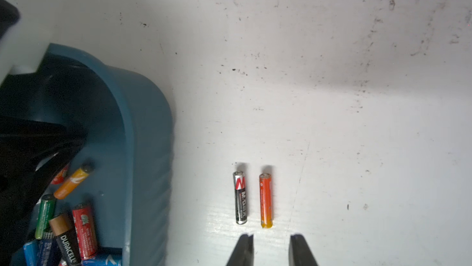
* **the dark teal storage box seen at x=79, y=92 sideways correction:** left: 6.8 in
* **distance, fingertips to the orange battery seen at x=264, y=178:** 3.4 in
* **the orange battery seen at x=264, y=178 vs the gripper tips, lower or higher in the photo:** higher
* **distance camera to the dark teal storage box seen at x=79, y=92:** 7.8 in
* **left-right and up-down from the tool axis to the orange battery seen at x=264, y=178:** left: 0.1 in and down: 1.2 in
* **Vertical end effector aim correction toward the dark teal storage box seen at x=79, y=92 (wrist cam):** up
